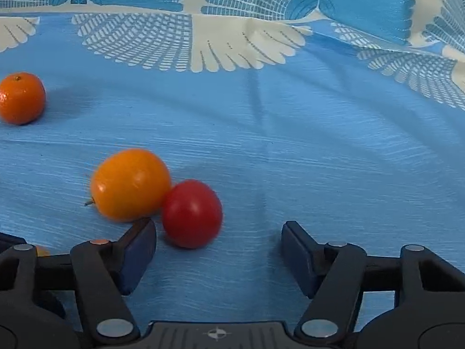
Input: If the hand sits mid-frame, which side of it, right or left, has more room to spare because of the smaller orange fruit at pixel column 21, row 94?
Output: Right.
Input: Placing a thin print of this photo face up on a lightbox and looking down, which side would the smaller orange fruit at pixel column 21, row 94 appear on: right or left?
Output: Left.
